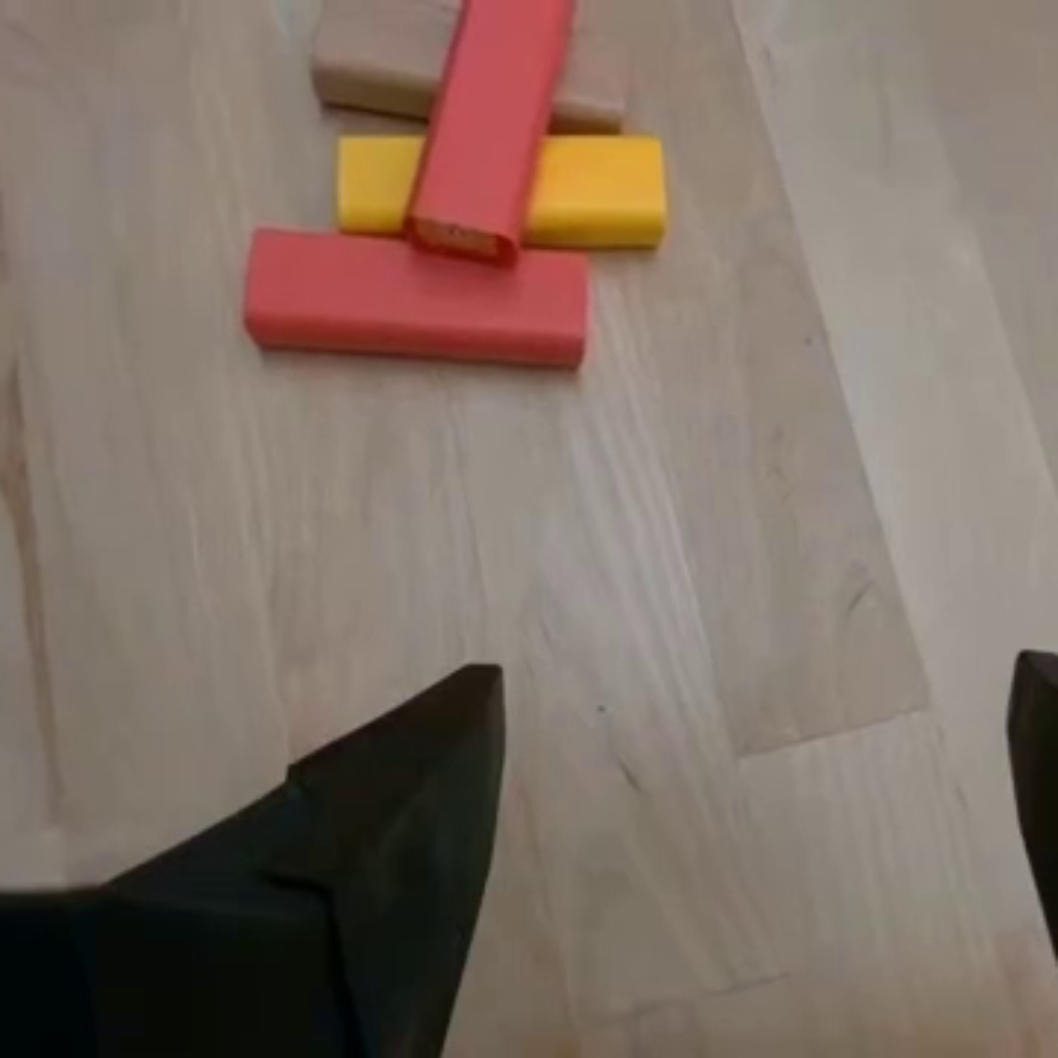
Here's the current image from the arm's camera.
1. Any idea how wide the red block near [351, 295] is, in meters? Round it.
0.02 m
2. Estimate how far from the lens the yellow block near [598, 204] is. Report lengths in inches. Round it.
9 in
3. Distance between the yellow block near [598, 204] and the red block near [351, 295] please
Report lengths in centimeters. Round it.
6 cm
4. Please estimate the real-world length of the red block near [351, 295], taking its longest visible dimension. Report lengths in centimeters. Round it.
7 cm
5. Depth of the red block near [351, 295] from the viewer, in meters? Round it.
0.21 m
